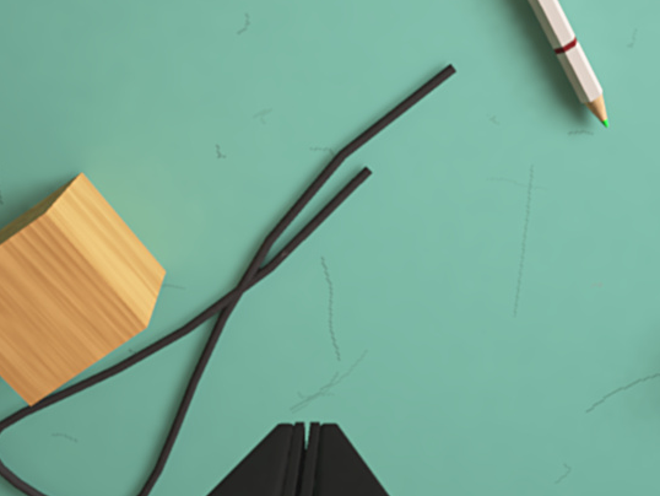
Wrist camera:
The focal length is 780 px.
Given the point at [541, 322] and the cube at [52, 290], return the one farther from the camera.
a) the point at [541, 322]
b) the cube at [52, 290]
a
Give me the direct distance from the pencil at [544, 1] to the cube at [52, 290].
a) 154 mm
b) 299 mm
a
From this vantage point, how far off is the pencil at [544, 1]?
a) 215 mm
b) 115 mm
a
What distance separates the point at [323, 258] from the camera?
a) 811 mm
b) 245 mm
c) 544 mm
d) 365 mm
b
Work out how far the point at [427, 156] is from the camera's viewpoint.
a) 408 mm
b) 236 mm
b
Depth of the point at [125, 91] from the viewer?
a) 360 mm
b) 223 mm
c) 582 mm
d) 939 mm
b
